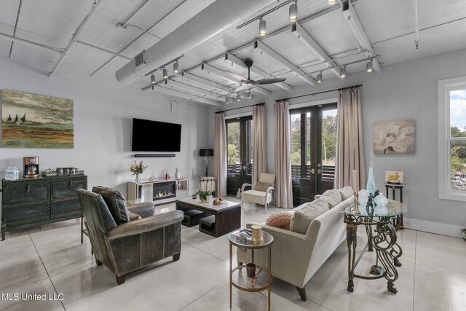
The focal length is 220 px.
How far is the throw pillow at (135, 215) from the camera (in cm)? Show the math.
Opposite edges: (128, 218), (142, 218)
Physical size ≈ 17.1 cm
Size in the image = 142 - 128 = 14 px
Depth = focal length * physical size / size in the image = 220 * 17.1 / 14 = 268.7 cm
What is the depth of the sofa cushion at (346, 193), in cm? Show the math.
Opposite edges: (340, 193), (352, 188)
Physical size ≈ 20.7 cm
Size in the image = sqrt((352 - 340)^2 + (193 - 188)^2) = 13 px
Depth = focal length * physical size / size in the image = 220 * 20.7 / 13 = 350.3 cm
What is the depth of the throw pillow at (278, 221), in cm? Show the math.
Opposite edges: (265, 221), (291, 221)
Physical size ≈ 29.0 cm
Size in the image = 291 - 265 = 26 px
Depth = focal length * physical size / size in the image = 220 * 29.0 / 26 = 245.4 cm
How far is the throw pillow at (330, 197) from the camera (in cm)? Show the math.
Opposite edges: (327, 190), (337, 205)
Physical size ≈ 24.5 cm
Size in the image = sqrt((337 - 327)^2 + (205 - 190)^2) = 18 px
Depth = focal length * physical size / size in the image = 220 * 24.5 / 18 = 299.4 cm
